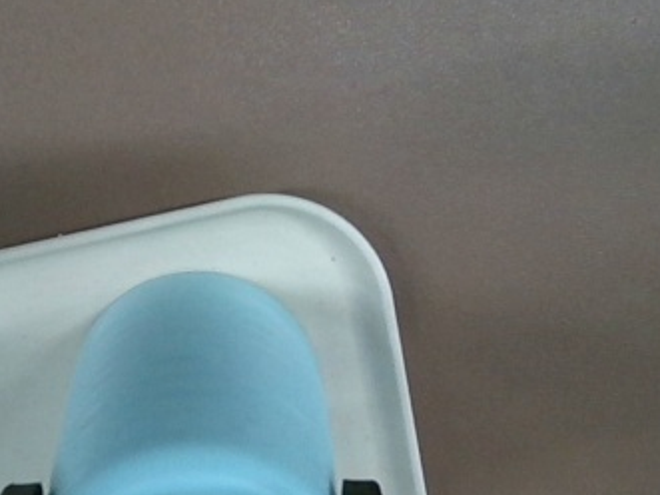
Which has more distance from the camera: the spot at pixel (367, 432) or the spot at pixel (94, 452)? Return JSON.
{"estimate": "spot at pixel (367, 432)"}
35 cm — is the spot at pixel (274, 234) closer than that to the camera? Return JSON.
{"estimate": true}
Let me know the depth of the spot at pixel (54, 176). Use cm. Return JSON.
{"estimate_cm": 19.7}
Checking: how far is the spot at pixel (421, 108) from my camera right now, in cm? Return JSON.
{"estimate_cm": 21.3}
